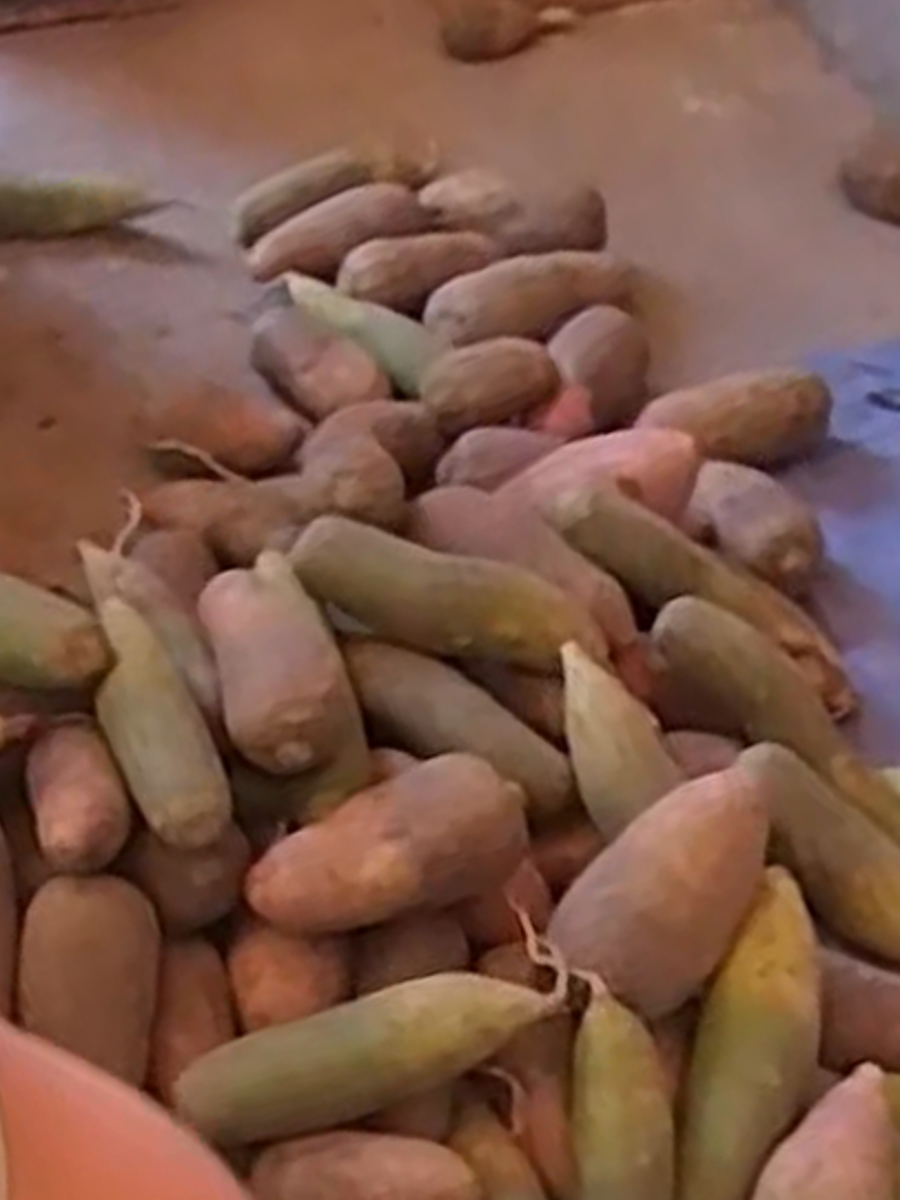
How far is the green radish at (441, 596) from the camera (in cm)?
104.7
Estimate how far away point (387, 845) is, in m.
0.907
